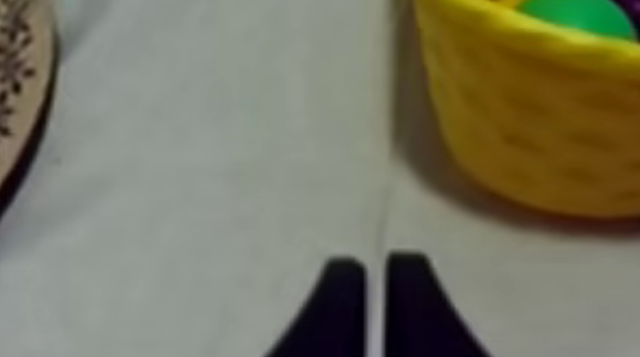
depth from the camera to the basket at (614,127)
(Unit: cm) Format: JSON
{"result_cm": 27.0}
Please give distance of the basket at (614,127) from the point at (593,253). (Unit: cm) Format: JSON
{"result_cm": 6.9}
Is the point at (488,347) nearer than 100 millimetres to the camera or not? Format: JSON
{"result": false}
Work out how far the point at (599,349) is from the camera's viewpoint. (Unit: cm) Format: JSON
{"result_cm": 29.4}
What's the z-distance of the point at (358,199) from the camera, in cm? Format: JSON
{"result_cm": 33.7}
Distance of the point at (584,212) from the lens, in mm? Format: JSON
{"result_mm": 317}
